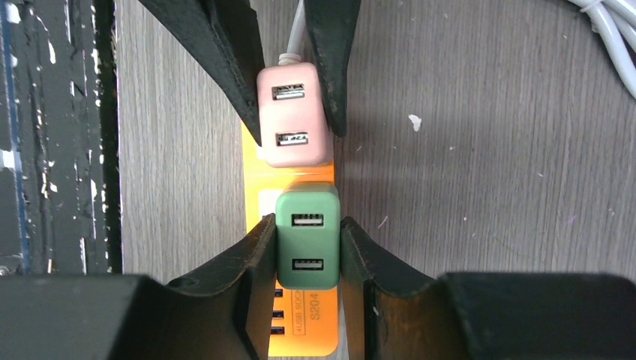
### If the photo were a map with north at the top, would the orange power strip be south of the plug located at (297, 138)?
Yes

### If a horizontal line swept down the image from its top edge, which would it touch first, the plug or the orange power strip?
The plug

